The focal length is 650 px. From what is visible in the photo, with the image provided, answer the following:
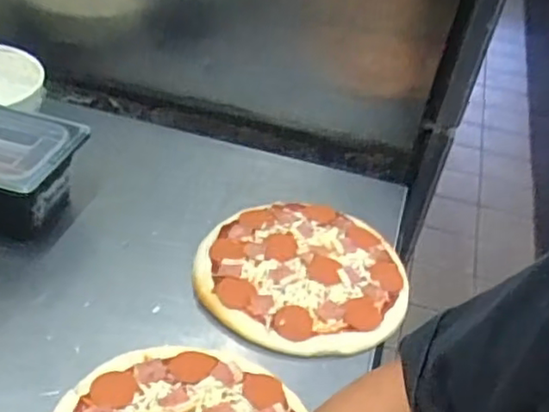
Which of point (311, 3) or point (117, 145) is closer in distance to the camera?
point (117, 145)

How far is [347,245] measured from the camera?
2.741 feet

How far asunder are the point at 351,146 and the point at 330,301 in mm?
415

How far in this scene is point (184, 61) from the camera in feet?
3.683

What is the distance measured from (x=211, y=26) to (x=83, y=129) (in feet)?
1.292

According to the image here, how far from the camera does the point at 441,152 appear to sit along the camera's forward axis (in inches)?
42.20

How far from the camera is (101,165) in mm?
948

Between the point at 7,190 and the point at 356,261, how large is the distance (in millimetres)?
420

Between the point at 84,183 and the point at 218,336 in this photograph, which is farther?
the point at 84,183

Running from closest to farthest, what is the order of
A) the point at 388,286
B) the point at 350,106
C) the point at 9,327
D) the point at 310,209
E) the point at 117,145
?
1. the point at 9,327
2. the point at 388,286
3. the point at 310,209
4. the point at 117,145
5. the point at 350,106

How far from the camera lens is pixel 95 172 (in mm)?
936

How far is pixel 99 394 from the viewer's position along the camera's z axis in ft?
2.010

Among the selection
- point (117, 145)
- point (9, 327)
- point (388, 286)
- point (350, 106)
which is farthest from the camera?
point (350, 106)

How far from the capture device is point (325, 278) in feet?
2.568

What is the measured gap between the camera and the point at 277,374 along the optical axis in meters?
0.676

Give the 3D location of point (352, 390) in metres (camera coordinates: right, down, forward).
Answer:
(0.050, 0.117, 0.405)

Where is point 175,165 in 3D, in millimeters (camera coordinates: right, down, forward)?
(-151, -59, 997)

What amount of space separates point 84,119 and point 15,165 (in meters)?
0.297

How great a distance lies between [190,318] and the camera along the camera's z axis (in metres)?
0.738

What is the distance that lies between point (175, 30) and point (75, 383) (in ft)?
2.218

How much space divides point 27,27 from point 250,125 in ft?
1.287

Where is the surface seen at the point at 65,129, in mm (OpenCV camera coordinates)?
(-266, -96, 836)

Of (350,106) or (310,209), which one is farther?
(350,106)
